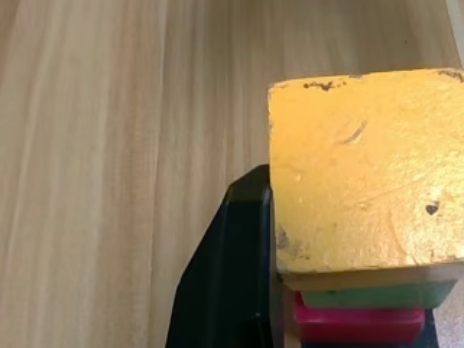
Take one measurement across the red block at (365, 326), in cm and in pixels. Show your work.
Actual span ≈ 4.1 cm
Opposite edges: (294, 317), (419, 333)
Span in pixels = √((419 - 294)² + (333 - 317)²) = 126 px
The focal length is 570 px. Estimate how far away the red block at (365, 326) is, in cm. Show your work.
Depth = focal length · actual span / span in pixels = 570 · 4.1 / 126 = 18.5 cm
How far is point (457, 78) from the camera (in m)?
0.118
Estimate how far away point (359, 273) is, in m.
0.110
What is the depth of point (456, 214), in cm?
10.9
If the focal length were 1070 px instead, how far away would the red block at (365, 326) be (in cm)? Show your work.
Depth = focal length · actual span / span in pixels = 1070 · 4.1 / 126 = 34.8 cm
